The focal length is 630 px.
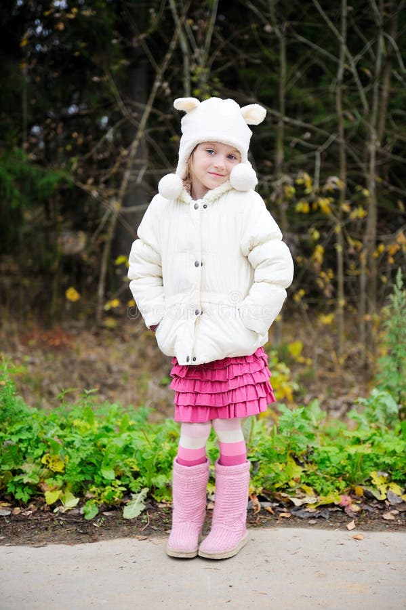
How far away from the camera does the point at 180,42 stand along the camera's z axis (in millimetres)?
6676

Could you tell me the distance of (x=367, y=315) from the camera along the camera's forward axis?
720cm

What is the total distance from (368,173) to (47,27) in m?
4.68

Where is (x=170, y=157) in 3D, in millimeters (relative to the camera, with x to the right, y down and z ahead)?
(-435, -1972, 8461)

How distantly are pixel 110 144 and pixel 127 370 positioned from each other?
2.82 meters

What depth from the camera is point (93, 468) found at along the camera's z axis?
11.1 ft

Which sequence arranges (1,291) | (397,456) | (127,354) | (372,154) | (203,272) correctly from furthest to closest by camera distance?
(1,291) → (127,354) → (372,154) → (397,456) → (203,272)

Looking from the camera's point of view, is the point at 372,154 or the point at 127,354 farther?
the point at 127,354

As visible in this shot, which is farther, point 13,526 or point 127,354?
point 127,354

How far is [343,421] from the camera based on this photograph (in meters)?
6.34

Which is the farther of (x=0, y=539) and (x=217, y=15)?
(x=217, y=15)

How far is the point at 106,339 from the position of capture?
29.2 ft

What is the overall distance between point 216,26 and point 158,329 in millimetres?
5224

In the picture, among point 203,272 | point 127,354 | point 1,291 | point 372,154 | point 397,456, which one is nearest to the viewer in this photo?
point 203,272

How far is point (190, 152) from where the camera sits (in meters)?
2.91

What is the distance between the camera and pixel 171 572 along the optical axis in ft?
8.74

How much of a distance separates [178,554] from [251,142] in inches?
310

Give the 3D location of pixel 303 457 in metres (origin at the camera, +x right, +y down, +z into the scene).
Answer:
(0.57, 0.87, 3.62)

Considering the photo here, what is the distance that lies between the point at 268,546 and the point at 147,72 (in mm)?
7832

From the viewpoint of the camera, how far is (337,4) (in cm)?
802

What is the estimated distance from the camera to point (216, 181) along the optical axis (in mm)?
2875

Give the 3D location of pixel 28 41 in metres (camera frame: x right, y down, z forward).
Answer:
(-2.27, -3.43, 8.23)

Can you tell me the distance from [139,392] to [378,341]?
9.44 ft
